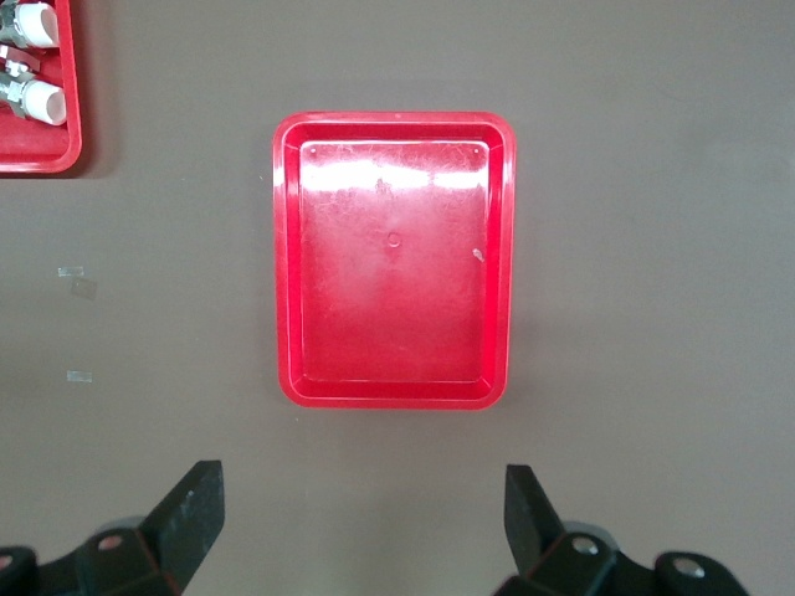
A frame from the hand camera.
Edge to edge, the tray seen at (393, 204) spans 26 centimeters.
The tray seen at (393, 204) has a depth from the camera of 56 centimeters.
